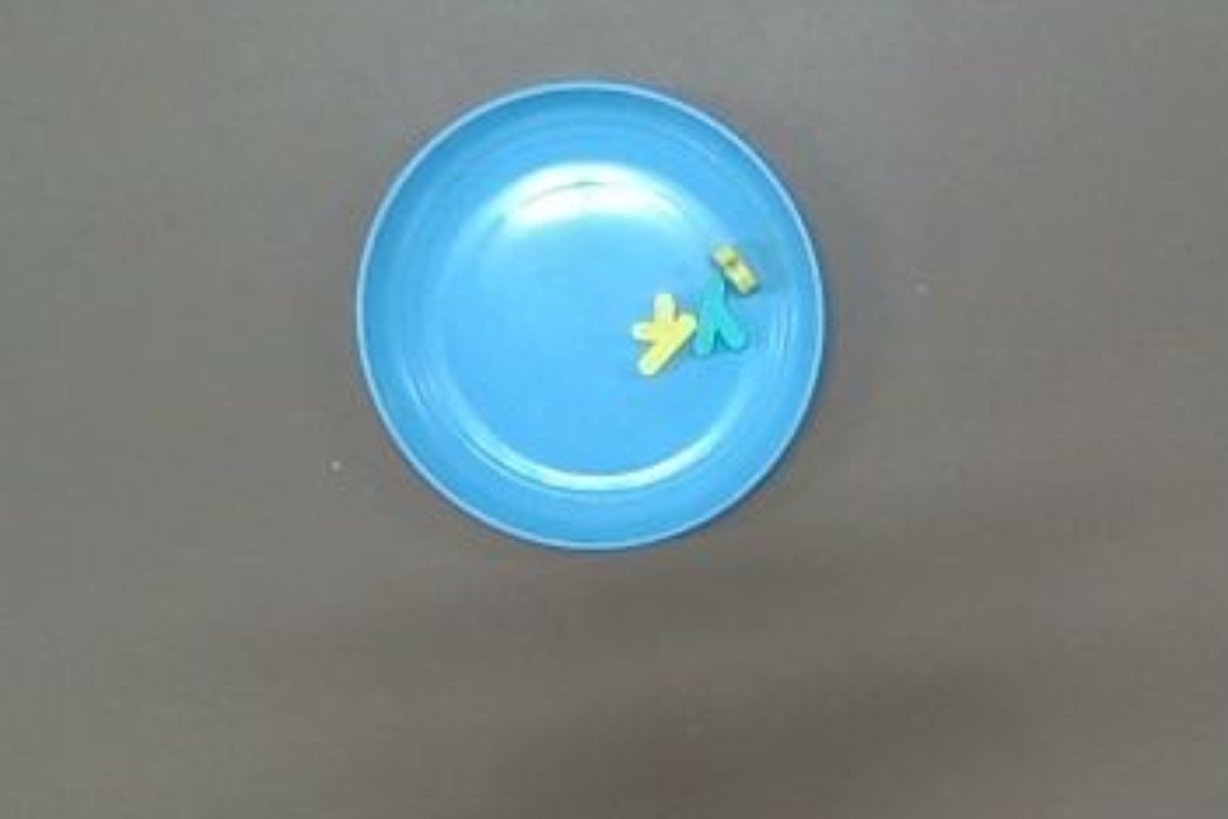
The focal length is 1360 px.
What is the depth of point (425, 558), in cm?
61.6
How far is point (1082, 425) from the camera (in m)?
0.622
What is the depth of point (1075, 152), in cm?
60.0
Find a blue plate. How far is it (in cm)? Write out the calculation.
Pixel: (505, 323)
Opposite edges: (424, 149), (758, 483)
Span in the image = sqrt((758 - 424)^2 + (483 - 149)^2) = 472 px
Real span ≈ 20.1 cm
Depth = focal length * real span / span in the image = 1360 * 20.1 / 472 = 57.9 cm
